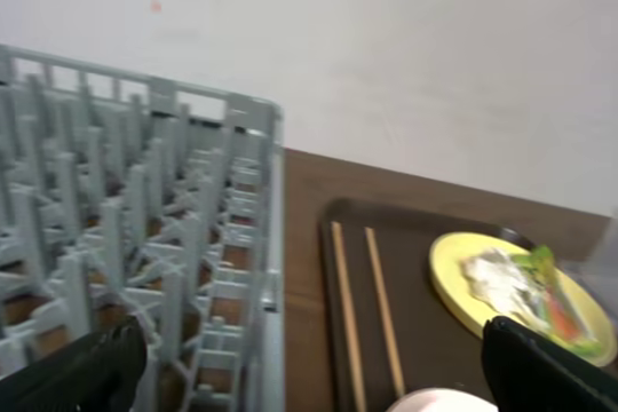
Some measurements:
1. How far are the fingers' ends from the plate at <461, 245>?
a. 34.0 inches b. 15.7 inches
b. 15.7 inches
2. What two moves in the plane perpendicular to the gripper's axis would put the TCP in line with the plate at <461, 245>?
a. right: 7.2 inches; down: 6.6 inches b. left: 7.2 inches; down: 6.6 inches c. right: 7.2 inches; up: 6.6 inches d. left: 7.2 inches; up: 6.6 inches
a. right: 7.2 inches; down: 6.6 inches
